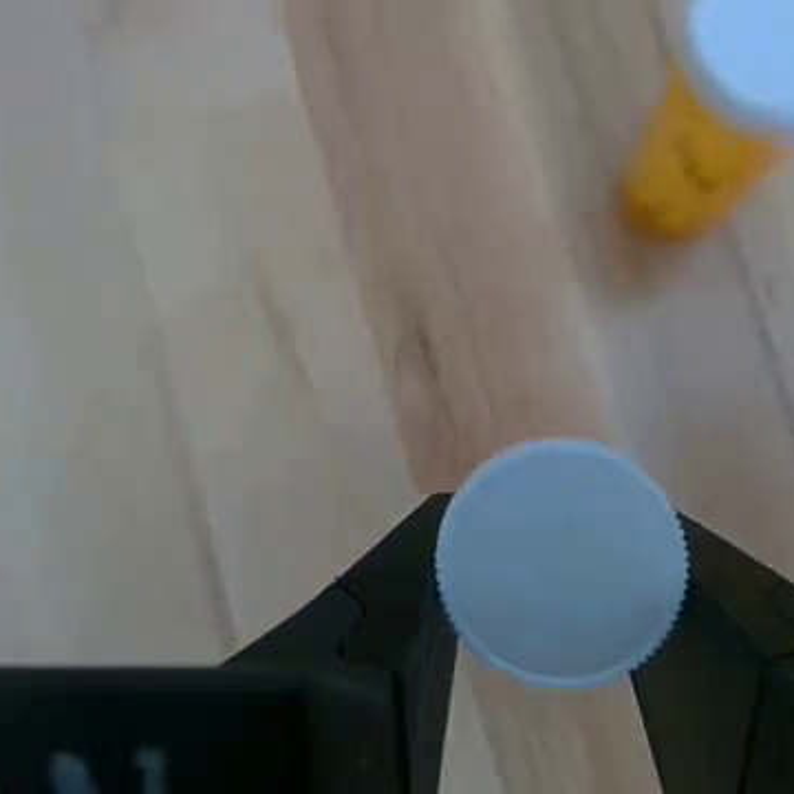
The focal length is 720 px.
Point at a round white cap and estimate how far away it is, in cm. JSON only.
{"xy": [559, 550], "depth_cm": 7.6}
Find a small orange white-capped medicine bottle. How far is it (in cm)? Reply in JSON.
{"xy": [786, 65], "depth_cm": 8.8}
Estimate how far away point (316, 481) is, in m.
0.148
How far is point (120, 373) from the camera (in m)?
0.152
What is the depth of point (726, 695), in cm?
7.0
